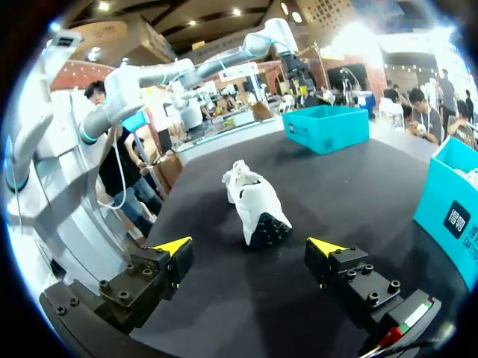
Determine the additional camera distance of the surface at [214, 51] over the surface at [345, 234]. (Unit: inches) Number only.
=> 177.6
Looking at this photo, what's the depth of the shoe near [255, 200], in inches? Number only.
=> 9.5
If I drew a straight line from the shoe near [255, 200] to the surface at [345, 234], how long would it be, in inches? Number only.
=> 7.2
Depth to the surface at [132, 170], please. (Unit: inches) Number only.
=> 40.1
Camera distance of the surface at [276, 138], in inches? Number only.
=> 35.8
